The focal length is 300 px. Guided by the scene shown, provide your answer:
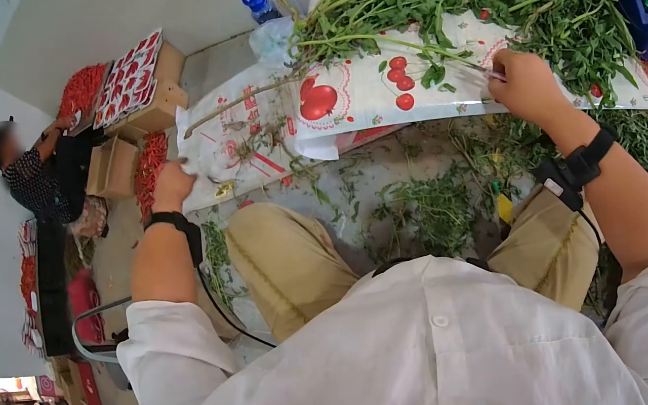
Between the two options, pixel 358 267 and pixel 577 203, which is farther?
pixel 358 267

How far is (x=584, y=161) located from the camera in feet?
0.714

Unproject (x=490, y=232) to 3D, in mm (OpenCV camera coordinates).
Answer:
(463, 86, 754)

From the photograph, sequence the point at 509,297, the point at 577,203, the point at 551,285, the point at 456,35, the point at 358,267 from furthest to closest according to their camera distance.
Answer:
the point at 358,267
the point at 456,35
the point at 551,285
the point at 577,203
the point at 509,297

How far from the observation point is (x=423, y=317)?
0.222 m

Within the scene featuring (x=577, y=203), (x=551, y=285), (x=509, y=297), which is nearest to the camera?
(x=509, y=297)

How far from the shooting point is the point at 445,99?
0.369 meters

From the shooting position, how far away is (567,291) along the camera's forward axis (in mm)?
312

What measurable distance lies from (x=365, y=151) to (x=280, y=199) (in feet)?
1.080

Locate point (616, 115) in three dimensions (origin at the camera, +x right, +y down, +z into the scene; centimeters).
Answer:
(83.2, -26.3, 53.7)

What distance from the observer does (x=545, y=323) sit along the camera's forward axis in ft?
0.582

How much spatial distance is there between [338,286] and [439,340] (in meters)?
0.284

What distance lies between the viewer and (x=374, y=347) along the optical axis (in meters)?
0.208

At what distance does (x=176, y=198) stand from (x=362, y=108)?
310 millimetres

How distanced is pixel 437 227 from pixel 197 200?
87.1cm

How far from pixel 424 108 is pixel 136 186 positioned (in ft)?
4.808

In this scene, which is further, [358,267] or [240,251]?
[358,267]

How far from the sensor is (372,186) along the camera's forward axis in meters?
0.909

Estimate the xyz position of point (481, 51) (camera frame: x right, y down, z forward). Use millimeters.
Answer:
(221, -226, 359)

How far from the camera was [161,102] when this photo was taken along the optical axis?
1139 mm

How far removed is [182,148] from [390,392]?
1.276 meters

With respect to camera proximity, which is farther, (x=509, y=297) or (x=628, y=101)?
(x=628, y=101)

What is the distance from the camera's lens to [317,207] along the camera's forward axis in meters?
0.957
